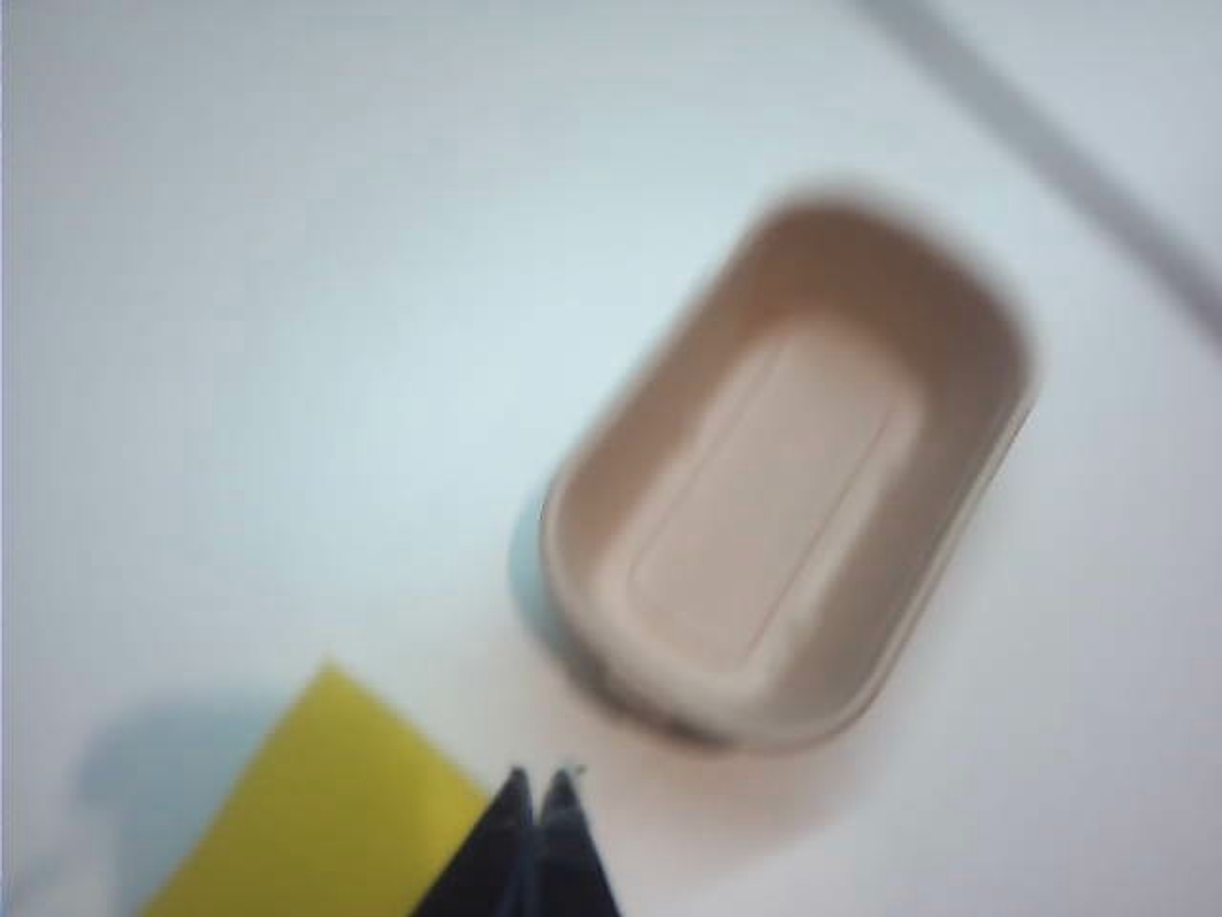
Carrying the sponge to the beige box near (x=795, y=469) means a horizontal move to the right in the frame.
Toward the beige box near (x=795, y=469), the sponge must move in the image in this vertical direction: up.
